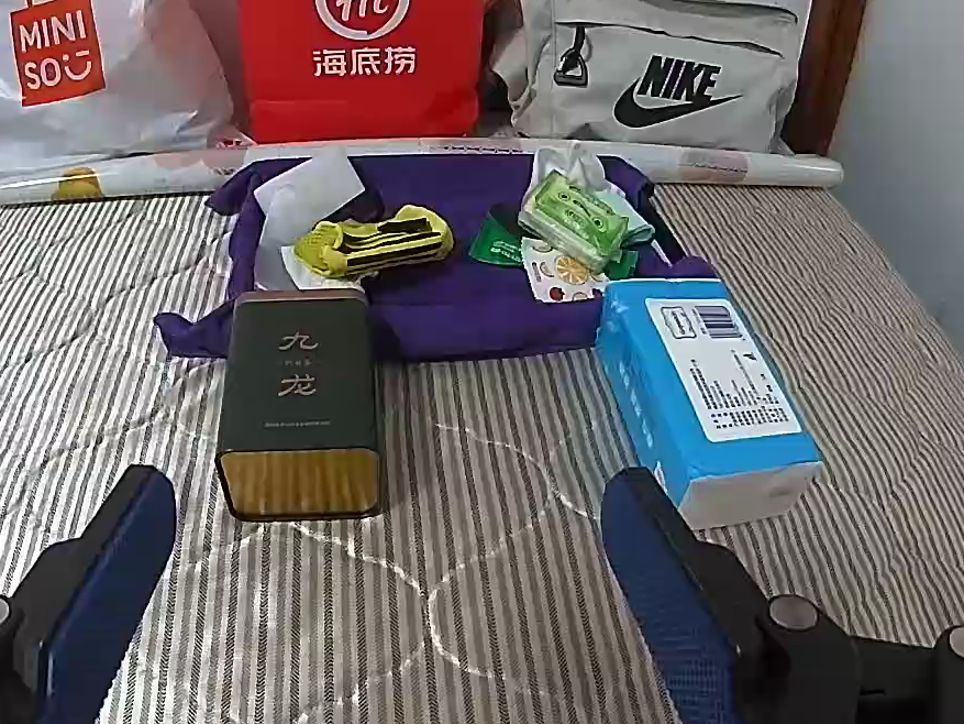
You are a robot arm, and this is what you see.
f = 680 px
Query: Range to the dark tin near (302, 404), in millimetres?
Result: Roughly 327 mm.
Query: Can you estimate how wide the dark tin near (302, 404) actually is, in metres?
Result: Roughly 0.08 m.
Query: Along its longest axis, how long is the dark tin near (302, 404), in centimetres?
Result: Roughly 13 cm.
